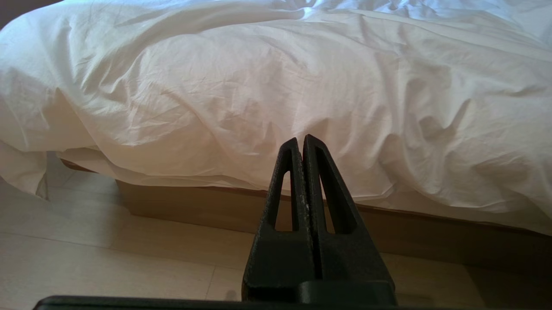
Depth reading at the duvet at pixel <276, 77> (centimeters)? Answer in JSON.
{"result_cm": 52.4}

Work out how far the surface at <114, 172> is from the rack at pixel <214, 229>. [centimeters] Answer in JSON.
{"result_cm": null}

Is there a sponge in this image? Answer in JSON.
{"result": false}

